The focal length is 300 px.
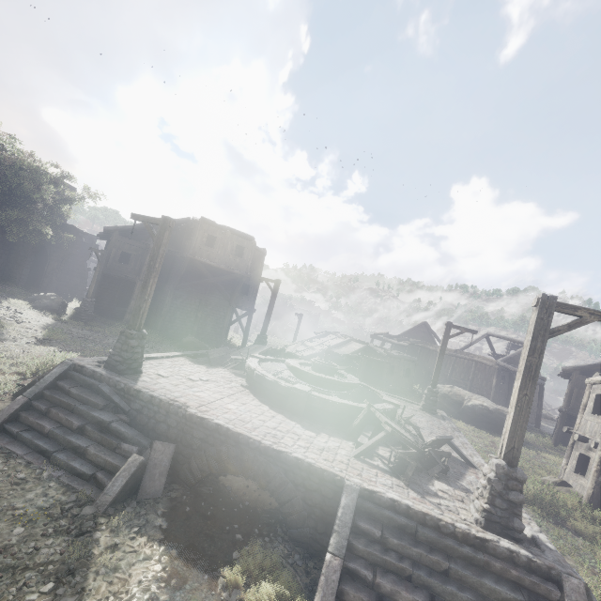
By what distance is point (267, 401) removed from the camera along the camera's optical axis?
9.89m

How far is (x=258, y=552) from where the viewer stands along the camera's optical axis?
541 cm

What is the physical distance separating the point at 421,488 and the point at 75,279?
3576cm

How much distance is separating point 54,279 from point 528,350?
34652 mm

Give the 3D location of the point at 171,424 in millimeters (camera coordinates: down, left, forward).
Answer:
(3000, 3114, 7246)

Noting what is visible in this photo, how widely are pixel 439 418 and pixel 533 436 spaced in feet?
56.3

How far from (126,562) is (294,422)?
187 inches

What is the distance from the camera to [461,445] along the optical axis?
11.1 m

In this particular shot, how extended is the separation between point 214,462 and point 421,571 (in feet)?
14.6

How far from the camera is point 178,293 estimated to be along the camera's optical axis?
23703mm

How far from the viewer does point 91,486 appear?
611cm

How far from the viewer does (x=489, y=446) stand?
1822cm

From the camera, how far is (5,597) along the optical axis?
3.88 m

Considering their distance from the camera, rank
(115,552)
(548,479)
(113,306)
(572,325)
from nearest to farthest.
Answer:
1. (115,552)
2. (572,325)
3. (548,479)
4. (113,306)

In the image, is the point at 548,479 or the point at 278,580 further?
the point at 548,479

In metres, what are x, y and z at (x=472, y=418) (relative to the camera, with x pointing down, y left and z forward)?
(9.09, -13.29, 23.17)

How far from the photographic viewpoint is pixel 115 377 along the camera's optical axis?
8.02 m

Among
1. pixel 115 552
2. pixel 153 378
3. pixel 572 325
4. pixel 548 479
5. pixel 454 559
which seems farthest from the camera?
pixel 548 479

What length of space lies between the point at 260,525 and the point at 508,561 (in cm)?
460

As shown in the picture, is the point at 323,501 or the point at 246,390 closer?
the point at 323,501

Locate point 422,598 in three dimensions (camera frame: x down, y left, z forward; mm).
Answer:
(4759, -1941, 4797)

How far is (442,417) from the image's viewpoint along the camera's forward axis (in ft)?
49.1

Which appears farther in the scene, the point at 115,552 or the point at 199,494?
the point at 199,494
